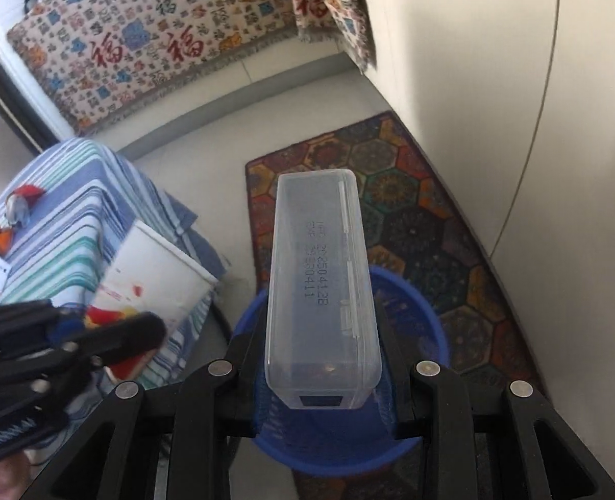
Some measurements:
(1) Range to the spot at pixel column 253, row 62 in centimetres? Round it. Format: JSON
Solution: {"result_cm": 90}
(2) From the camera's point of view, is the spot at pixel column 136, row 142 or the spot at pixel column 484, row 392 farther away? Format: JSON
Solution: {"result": "spot at pixel column 136, row 142"}
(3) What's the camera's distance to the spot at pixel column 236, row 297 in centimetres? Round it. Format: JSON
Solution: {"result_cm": 69}
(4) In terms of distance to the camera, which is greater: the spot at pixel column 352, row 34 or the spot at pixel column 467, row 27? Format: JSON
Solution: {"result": "spot at pixel column 352, row 34"}
